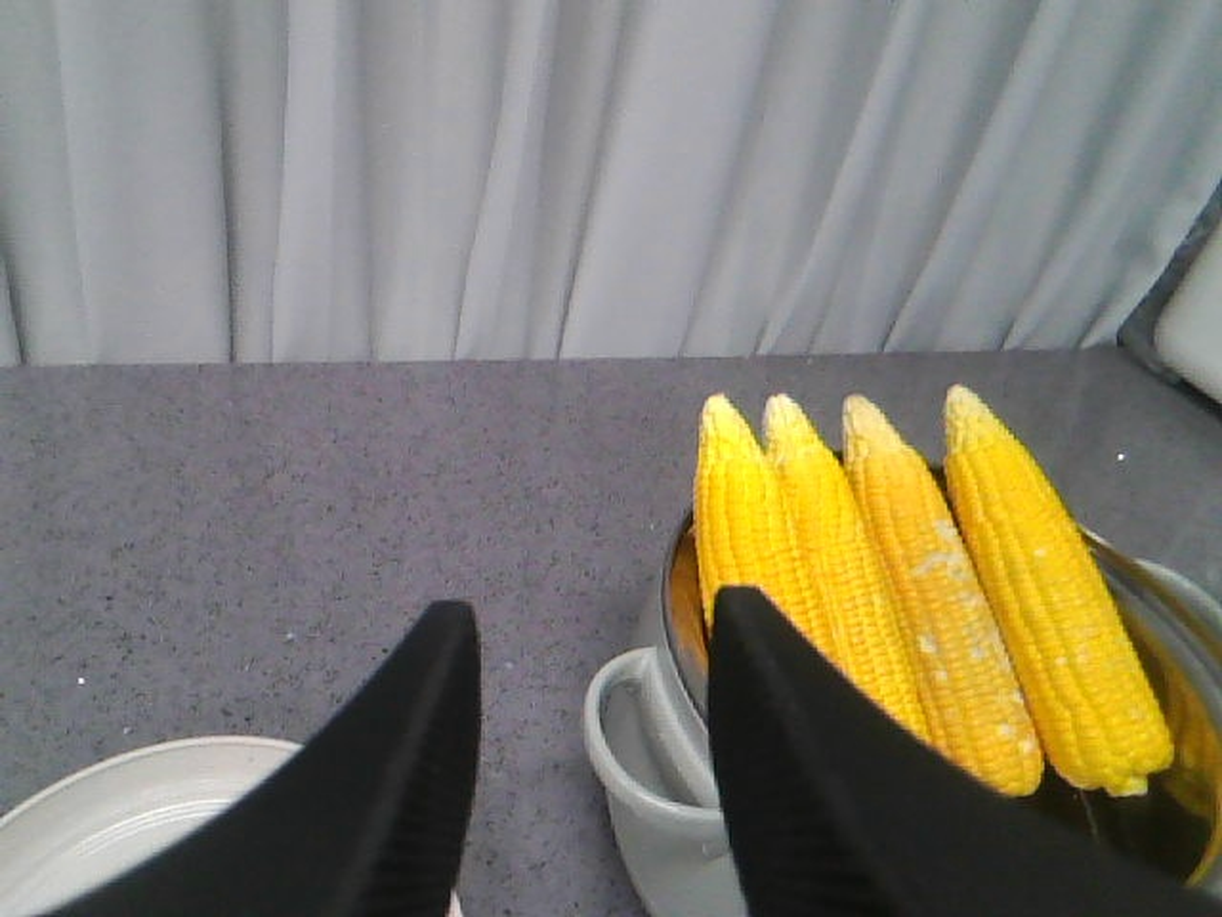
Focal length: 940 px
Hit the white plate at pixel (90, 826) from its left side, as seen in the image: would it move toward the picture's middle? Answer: Yes
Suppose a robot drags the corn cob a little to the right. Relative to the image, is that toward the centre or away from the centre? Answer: Away from the centre
